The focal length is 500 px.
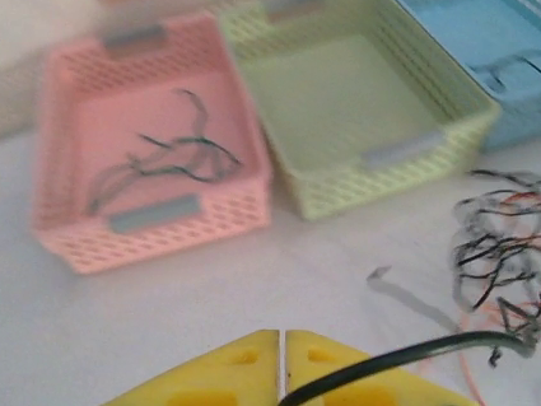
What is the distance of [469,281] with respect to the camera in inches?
17.31

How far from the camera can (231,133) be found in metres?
0.579

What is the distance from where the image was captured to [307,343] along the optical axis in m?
0.087

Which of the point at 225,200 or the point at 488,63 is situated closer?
the point at 225,200

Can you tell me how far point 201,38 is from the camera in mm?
619

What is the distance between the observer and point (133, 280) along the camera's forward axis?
18.85 inches

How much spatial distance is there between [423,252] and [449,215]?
0.169 feet

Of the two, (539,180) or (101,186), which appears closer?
(539,180)

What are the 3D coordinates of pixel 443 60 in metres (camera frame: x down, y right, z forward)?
(-0.150, 0.182, 0.514)

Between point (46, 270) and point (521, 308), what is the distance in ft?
1.432

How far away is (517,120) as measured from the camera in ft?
1.591

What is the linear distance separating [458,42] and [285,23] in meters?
0.229

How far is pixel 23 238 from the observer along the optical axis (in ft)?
1.717

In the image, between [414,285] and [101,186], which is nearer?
[414,285]

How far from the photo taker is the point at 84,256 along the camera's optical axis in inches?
17.99

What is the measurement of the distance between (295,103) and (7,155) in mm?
356

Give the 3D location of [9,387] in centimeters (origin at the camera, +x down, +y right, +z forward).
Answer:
(15.4, -21.8, 42.9)
